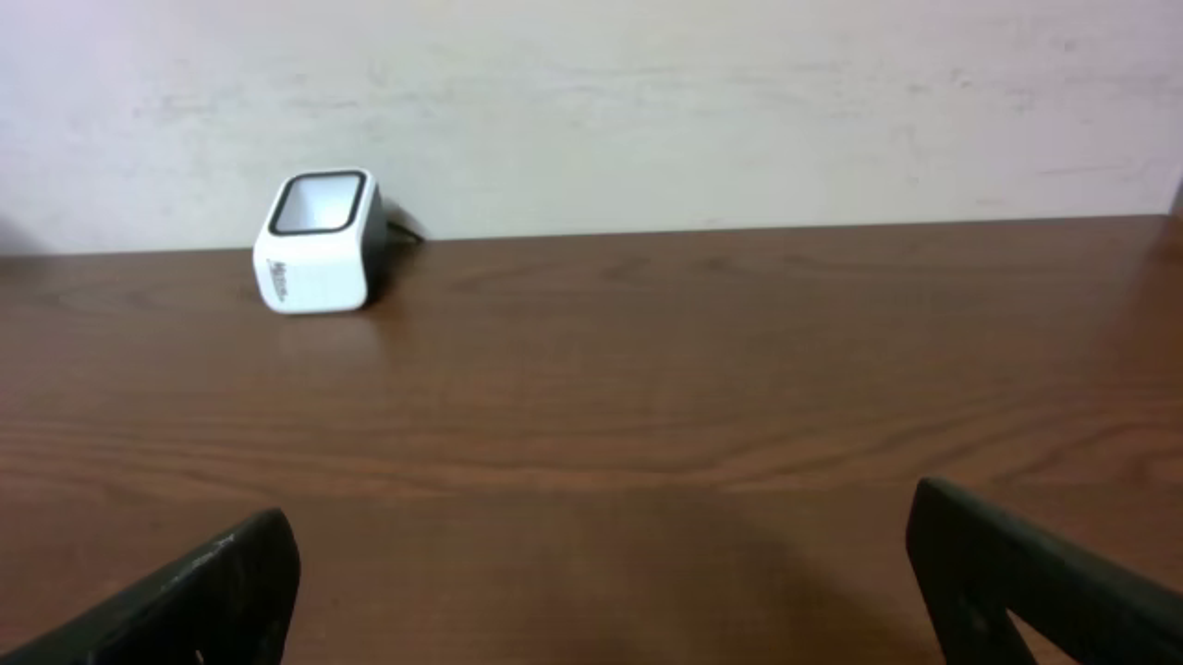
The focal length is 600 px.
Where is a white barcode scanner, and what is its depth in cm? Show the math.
Location: (322, 237)
Opposite edges: (257, 241), (385, 241)
Size in pixels = 385 - 257 = 128 px
Real size: about 10.1 cm
Depth = focal length * real size / size in pixels = 600 * 10.1 / 128 = 47.3 cm
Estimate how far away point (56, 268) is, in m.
0.602
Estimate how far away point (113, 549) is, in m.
0.300
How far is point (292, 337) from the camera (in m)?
0.468
